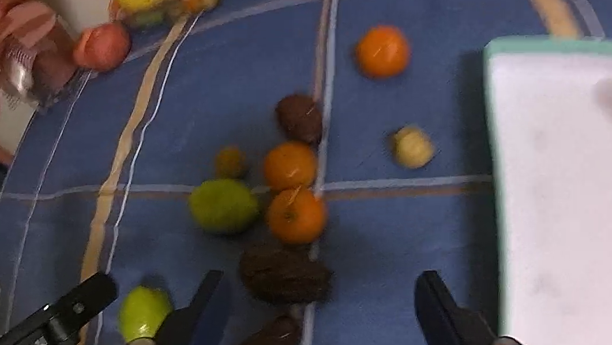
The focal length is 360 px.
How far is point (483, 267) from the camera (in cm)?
18.2
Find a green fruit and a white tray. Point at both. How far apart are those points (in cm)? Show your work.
Green fruit: pixel (223, 207), depth ≈ 22.5 cm
White tray: pixel (604, 264), depth ≈ 15.1 cm
Gap across the image ≈ 22.9 cm
Depth gap = 22.5 - 15.1 = 7.4 cm
Total distance = √(gap across the image² + depth gap²) = √(22.9² + 7.4²) = 24.1 cm
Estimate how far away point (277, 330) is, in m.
0.190
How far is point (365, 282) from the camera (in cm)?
20.2
